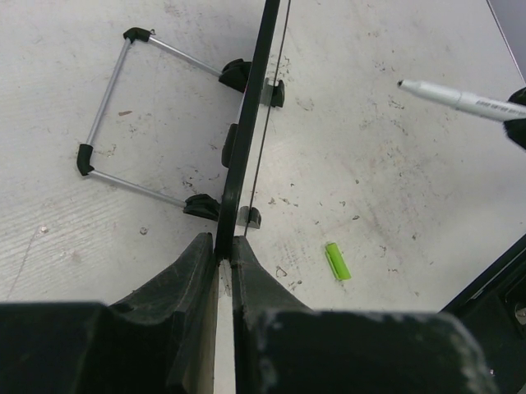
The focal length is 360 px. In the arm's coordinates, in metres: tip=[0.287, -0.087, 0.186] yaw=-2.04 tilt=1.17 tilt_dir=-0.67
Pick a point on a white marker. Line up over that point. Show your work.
White marker: pixel (502, 111)
Going straight down, the gripper lands at: (143, 264)
Error right in the picture: about 0.133 m
Error up in the picture: about 0.070 m
Picture right, in the arm's axes = (cos(yaw), sin(yaw)) = (cos(-2.04), sin(-2.04)) = (-0.452, -0.892)
Picture up, in the arm's axes = (-sin(yaw), cos(yaw)) = (0.892, -0.452)
Move = error right * picture right + error up * picture up = 0.133 * (-0.452, -0.892) + 0.070 * (0.892, -0.452) = (0.002, -0.150) m
Goal = tip + move = (0.287, -0.087) + (0.002, -0.150) = (0.289, -0.237) m
Length of the move = sqrt(0.002^2 + (-0.150)^2) = 0.150 m
Lined up before the move (within 0.02 m)? 0.150 >= 0.02, so no
